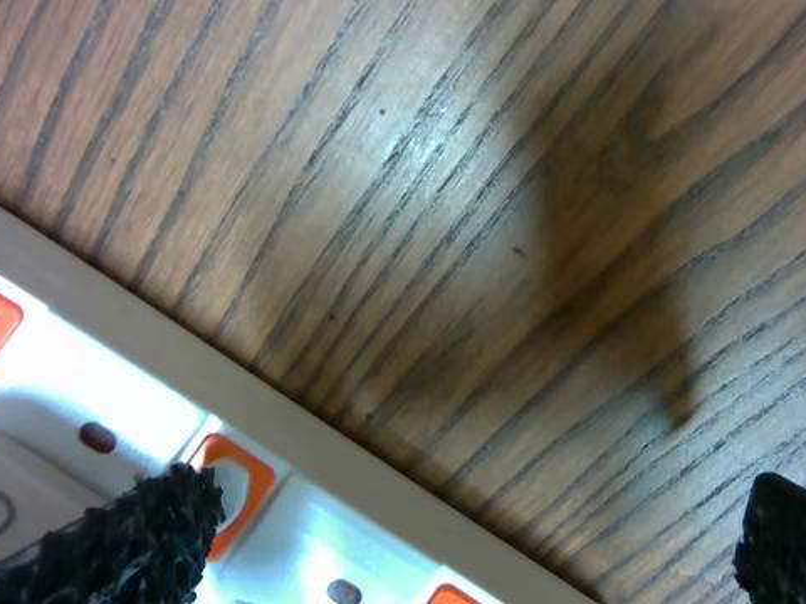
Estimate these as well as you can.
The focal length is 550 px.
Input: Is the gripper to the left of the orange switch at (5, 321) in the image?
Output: Nope
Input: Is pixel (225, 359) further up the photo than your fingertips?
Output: Yep.
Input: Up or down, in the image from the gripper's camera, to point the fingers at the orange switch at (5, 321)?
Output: The answer is up.
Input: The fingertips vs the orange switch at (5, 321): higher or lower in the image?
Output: In the image, the fingertips appear lower than the orange switch at (5, 321).
